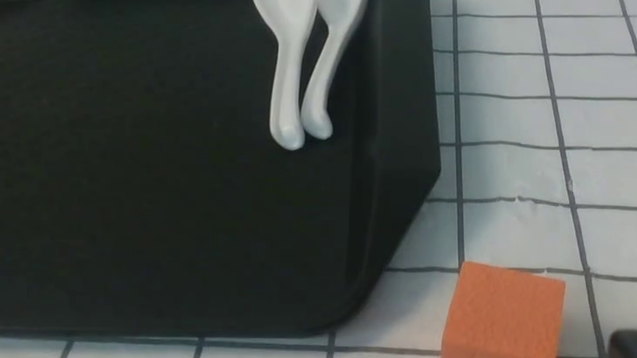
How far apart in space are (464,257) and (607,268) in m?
0.054

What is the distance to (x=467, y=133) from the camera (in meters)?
0.364

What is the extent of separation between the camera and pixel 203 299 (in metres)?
0.297

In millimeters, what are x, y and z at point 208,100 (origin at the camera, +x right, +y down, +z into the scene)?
(-54, -38, 392)

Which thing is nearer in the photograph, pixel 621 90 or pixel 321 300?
pixel 321 300

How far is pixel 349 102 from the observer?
383 millimetres

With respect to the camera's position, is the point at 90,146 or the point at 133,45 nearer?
the point at 90,146

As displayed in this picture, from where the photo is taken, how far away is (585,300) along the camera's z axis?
0.286 meters

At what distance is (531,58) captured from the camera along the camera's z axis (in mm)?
404

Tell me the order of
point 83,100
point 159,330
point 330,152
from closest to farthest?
point 159,330
point 330,152
point 83,100

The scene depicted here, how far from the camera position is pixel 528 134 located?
0.359m

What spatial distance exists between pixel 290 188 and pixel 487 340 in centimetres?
13.3

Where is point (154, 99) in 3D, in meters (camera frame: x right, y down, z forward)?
(-0.081, -0.039, 0.395)

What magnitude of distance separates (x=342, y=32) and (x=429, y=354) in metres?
0.192

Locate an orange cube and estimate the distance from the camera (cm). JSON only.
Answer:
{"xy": [501, 341], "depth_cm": 23.1}

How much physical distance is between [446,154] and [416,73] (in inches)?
1.51

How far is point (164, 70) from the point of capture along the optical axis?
1.361 feet

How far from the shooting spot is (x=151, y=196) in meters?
0.343
